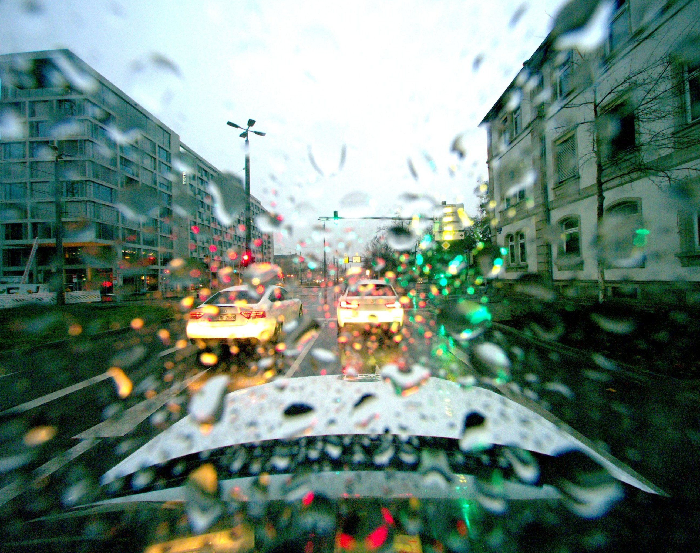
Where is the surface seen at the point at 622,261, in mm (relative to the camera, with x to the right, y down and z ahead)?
(9796, -473, 9603)

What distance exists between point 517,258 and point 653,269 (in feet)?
23.6

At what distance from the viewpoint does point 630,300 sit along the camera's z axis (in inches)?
366

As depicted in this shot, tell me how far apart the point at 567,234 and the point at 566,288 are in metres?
2.54

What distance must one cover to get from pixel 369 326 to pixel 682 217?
9877 millimetres

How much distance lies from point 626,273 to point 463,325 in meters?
6.81

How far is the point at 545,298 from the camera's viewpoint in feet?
43.1

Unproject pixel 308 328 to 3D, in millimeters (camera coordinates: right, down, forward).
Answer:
(-1369, 1578, 7776)

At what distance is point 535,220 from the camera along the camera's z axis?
13.9 metres

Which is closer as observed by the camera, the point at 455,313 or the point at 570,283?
the point at 455,313

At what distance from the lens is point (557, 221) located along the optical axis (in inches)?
501

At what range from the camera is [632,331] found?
4.72m

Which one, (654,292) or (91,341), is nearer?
(91,341)

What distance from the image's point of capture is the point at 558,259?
41.7ft

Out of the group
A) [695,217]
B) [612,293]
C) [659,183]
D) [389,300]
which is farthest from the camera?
[612,293]

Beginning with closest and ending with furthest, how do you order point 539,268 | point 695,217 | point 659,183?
1. point 695,217
2. point 659,183
3. point 539,268

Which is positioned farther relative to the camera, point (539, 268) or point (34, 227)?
point (34, 227)

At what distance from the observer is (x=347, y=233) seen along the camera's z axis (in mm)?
68886

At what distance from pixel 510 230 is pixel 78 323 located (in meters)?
21.6

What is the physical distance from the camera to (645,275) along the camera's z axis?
8.84 meters

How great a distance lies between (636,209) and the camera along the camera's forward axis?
888 cm

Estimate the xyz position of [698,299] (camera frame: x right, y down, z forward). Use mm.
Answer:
(9877, 693, 7536)

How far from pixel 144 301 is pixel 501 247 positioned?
2757 centimetres
